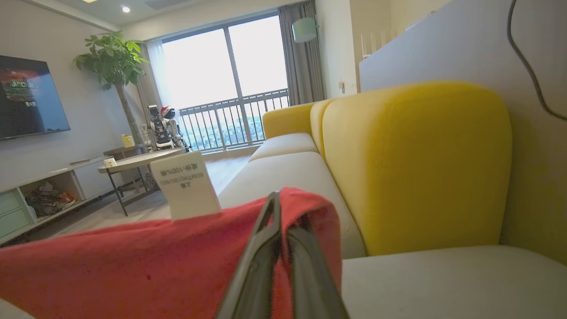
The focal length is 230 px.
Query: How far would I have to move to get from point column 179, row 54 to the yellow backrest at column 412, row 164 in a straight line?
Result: 13.9 feet
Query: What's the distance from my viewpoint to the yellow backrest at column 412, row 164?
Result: 1.6 feet
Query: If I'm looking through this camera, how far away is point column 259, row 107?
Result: 12.6 feet
